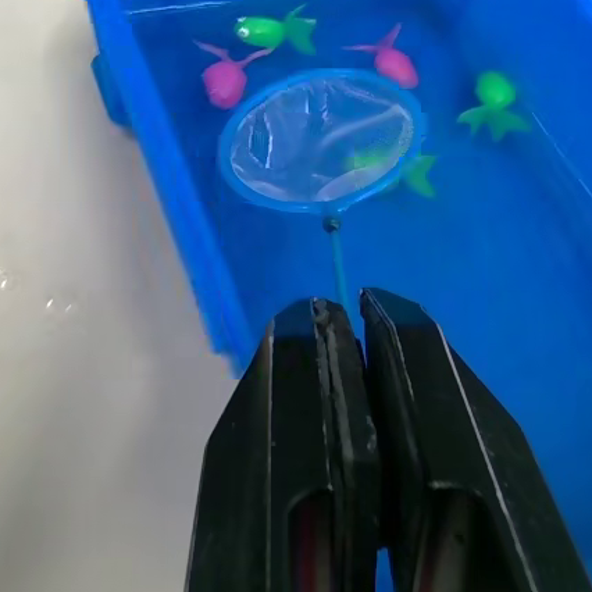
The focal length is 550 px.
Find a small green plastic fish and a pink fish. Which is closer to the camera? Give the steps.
Small green plastic fish: at (496, 93), depth ≈ 25.1 cm
Pink fish: at (224, 79), depth ≈ 22.7 cm
Comparison: 22.7 < 25.1
Answer: pink fish
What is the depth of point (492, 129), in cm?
25.3
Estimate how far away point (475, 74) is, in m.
0.266
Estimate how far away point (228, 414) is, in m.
0.067
